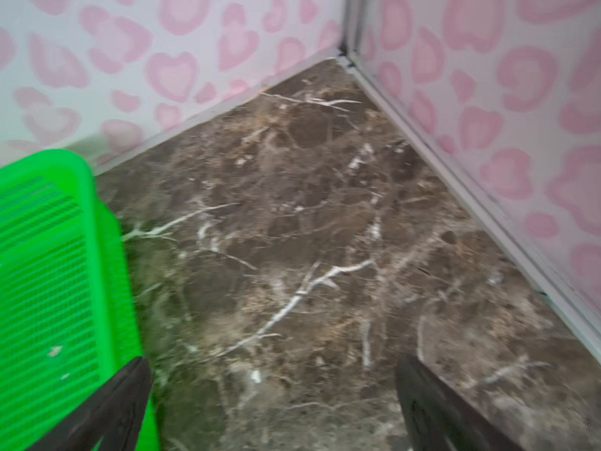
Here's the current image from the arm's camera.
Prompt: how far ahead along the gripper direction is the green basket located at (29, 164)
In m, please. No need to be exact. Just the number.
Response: 0.23

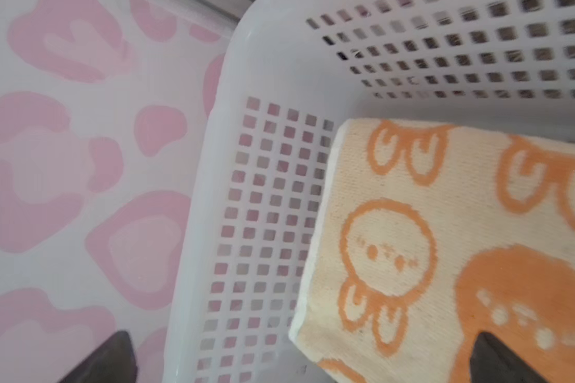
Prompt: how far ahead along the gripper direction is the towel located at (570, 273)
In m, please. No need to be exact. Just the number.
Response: 0.03

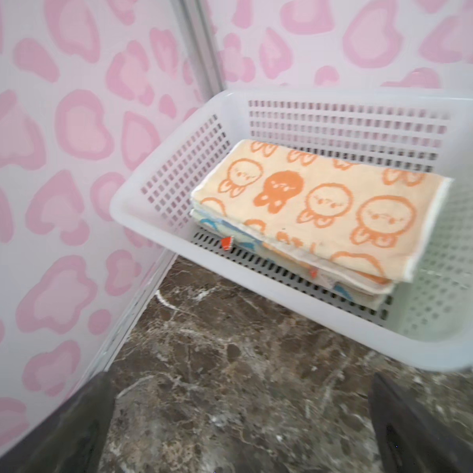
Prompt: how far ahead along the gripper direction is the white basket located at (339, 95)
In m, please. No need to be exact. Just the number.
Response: 0.30

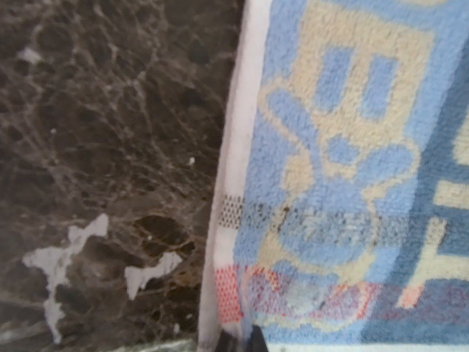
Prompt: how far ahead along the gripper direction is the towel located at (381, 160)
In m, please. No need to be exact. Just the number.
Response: 0.02

